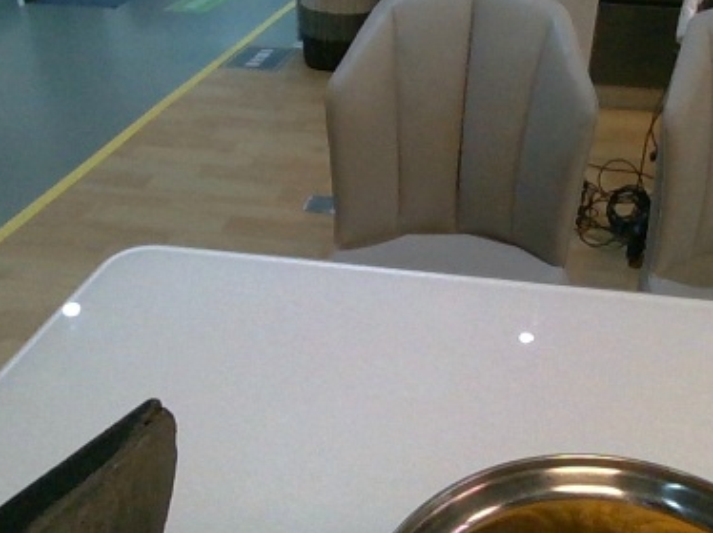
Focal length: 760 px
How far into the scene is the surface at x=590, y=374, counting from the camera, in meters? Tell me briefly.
Depth: 0.67 m.

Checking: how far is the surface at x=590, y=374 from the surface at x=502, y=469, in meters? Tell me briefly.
About 0.32 m.

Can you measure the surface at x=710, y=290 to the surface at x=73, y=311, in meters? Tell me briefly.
Around 1.06 m.

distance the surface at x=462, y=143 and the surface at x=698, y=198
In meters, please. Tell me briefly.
About 0.45 m, straight-line.

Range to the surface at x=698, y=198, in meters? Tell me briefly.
1.32 m or so.

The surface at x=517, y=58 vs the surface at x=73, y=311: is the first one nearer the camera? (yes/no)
No.

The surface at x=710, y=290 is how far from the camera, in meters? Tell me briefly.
Roughly 1.32 m.

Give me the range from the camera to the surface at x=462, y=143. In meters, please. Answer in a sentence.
It's roughly 1.45 m from the lens.

